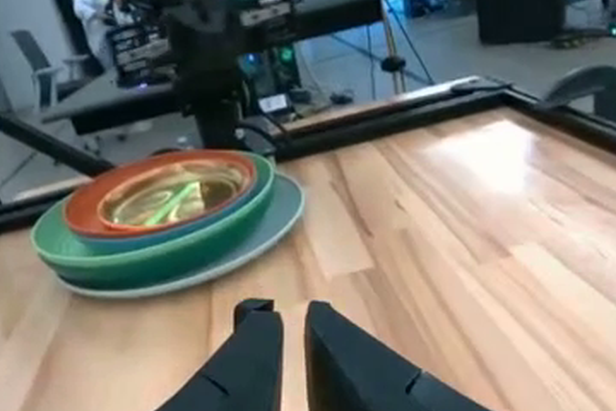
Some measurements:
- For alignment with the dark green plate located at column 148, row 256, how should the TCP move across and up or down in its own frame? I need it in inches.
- Move 3.6 in to the left and 5.0 in down.
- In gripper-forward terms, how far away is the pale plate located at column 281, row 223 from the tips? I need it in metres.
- That'd be 0.381 m.
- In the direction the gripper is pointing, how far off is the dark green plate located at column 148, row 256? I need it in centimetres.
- Approximately 32.4 cm.
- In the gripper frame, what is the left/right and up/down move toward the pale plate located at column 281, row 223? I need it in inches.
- To center the pale plate located at column 281, row 223 on the tool axis, the gripper moves 0.8 in to the right and 4.7 in down.
